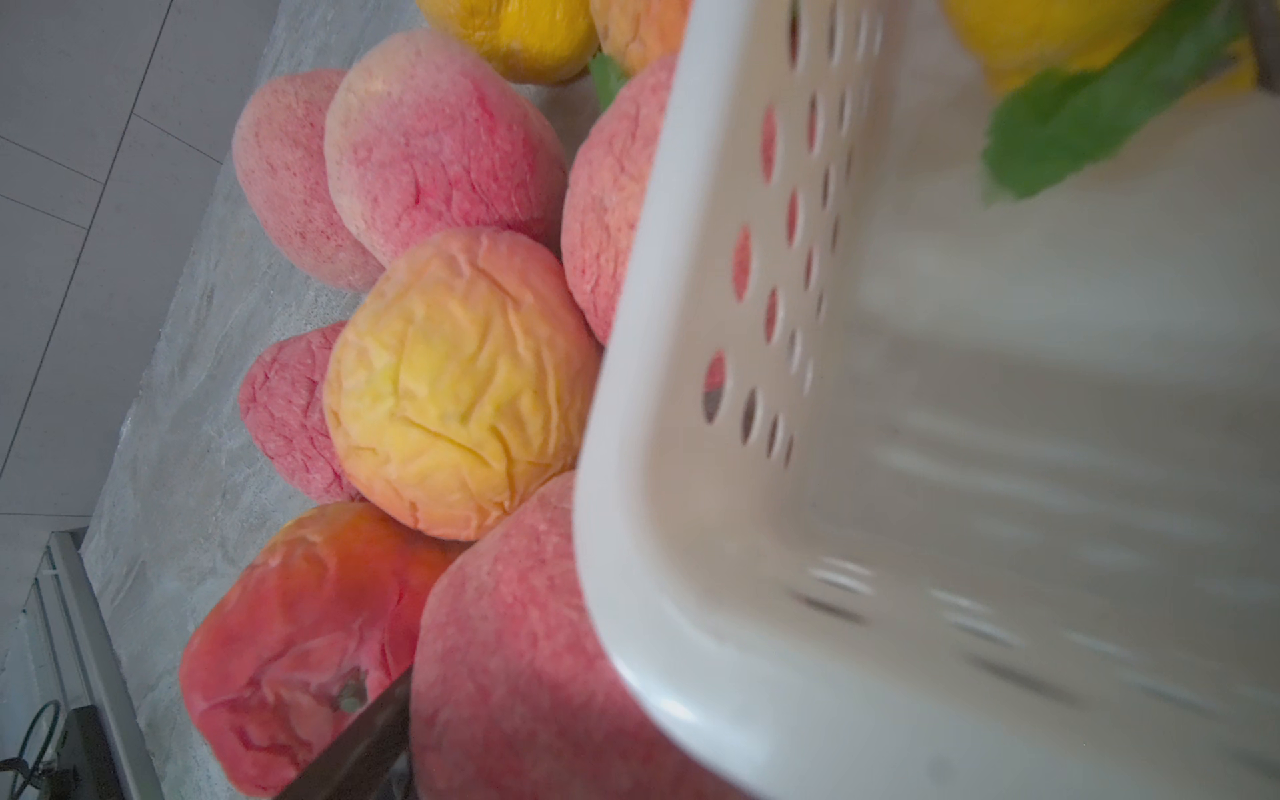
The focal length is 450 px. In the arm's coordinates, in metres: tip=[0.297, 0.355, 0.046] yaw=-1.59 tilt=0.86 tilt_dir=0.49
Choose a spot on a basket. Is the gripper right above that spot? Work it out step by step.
Basket: pixel (931, 554)
Spot straight below the gripper: (677, 652)
Error right in the picture ≈ 0.060 m
Error up in the picture ≈ 0.024 m
Picture right, in the arm's axes = (cos(yaw), sin(yaw)) = (cos(-1.59), sin(-1.59)) = (-0.019, -1.000)
Picture up, in the arm's axes = (-sin(yaw), cos(yaw)) = (1.000, -0.019)
Move = error right × picture right + error up × picture up = 0.060 × (-0.019, -1.000) + 0.024 × (1.000, -0.019) = (0.023, -0.060) m
Target = tip + move = (0.297, 0.355) + (0.023, -0.060) = (0.320, 0.295) m
Length of the move = √(0.023² + (-0.060)²) = 0.064 m
Lined up (within 0.02 m)? 0.064 ≥ 0.02, so no
